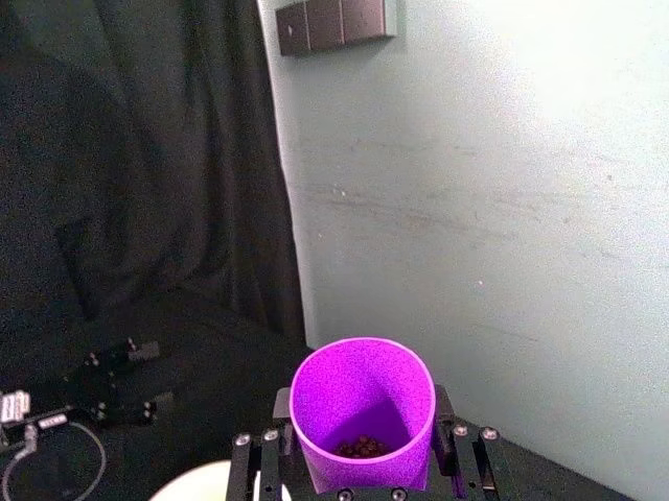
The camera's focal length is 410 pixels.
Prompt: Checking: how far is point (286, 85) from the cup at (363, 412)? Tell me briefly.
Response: It's about 87.8 centimetres.

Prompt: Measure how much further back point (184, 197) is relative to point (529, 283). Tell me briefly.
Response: My estimate is 20.8 centimetres.

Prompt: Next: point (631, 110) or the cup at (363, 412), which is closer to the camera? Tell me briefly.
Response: The cup at (363, 412).

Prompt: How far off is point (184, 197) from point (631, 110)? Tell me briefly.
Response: They're about 81.0 centimetres apart.

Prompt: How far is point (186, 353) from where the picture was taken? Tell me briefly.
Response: 68.7 centimetres or so.

